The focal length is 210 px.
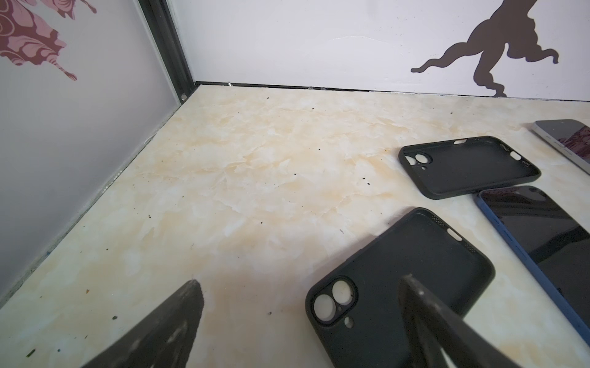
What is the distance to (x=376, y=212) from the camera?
211 millimetres

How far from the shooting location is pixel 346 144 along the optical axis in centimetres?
28.4

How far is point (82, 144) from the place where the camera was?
0.863ft

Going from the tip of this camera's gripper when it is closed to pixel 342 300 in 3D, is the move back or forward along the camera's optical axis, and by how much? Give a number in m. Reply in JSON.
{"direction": "forward", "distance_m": 0.064}

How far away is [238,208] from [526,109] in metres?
0.486

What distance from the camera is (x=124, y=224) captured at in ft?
0.661

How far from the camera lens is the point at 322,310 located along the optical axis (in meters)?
0.154

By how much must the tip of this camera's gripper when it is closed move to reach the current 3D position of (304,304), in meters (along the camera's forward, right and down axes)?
(0.063, 0.005, 0.041)

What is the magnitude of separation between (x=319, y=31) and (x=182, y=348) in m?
0.431

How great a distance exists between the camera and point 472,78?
0.397 metres

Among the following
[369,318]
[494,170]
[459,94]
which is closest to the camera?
[369,318]

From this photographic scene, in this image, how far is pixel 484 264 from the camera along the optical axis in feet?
0.563

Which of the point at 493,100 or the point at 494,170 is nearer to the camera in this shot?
the point at 494,170

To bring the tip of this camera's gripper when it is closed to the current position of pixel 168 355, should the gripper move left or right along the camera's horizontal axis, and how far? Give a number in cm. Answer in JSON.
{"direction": "left", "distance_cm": 4.8}

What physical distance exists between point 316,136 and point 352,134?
5.4 centimetres

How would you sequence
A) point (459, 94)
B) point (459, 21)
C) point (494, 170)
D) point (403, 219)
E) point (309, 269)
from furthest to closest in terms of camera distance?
point (459, 94), point (459, 21), point (494, 170), point (403, 219), point (309, 269)

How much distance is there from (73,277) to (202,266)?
10.3cm

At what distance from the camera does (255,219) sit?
20.6 cm

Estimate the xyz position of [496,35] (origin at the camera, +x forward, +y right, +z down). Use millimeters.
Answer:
(357, 345, -229)

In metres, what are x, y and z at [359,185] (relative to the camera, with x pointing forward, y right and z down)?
(0.234, 0.069, 0.011)

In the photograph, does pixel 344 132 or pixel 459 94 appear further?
pixel 459 94

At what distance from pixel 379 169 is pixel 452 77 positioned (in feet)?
0.986

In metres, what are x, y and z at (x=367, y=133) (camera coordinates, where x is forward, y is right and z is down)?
(0.300, 0.100, -0.057)

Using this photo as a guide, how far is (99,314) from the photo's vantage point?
0.152 m

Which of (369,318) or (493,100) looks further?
(493,100)

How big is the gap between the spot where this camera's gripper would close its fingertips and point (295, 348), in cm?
7.4

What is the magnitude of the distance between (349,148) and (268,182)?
118mm
